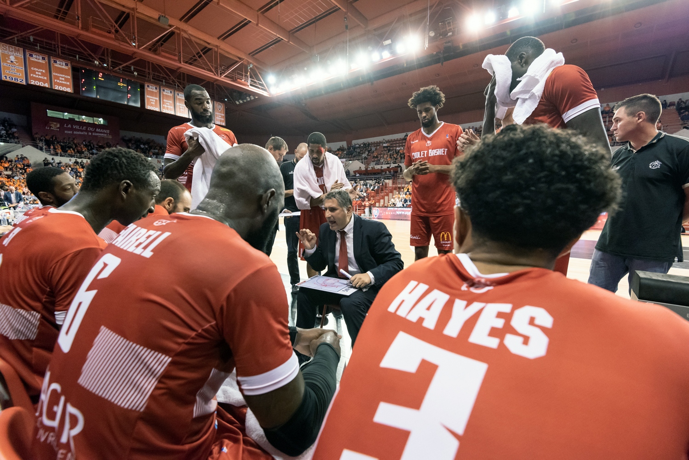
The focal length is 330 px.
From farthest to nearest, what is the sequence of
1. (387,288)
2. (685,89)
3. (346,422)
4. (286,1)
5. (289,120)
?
(289,120), (685,89), (286,1), (387,288), (346,422)

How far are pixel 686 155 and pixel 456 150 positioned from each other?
5.31 feet

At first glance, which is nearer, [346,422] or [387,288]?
[346,422]

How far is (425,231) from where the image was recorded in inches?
134

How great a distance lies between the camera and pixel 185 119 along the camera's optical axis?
54.2 ft

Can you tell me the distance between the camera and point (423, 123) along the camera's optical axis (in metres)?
3.42

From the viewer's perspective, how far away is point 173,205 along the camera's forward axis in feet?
8.93

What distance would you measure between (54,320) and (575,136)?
69.3 inches

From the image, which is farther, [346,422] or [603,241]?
[603,241]

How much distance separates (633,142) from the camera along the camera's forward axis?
7.79ft

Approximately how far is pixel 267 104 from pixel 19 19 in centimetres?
1016

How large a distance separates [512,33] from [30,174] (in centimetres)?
1140

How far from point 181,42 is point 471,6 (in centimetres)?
890

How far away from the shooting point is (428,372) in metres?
0.56

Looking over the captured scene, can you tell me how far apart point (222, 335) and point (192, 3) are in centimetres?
1142

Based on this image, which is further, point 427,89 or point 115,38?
point 115,38

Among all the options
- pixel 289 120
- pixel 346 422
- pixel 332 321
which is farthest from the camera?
pixel 289 120

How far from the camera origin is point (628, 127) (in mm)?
2340

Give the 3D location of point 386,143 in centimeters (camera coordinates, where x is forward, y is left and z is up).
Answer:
(2014, -260, 537)

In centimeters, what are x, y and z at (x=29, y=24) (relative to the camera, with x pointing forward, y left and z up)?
(1042, 1010, 659)

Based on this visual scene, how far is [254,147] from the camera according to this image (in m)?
1.25

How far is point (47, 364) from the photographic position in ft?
4.02

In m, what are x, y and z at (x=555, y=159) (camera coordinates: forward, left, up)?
(0.66, -0.43, 0.14)
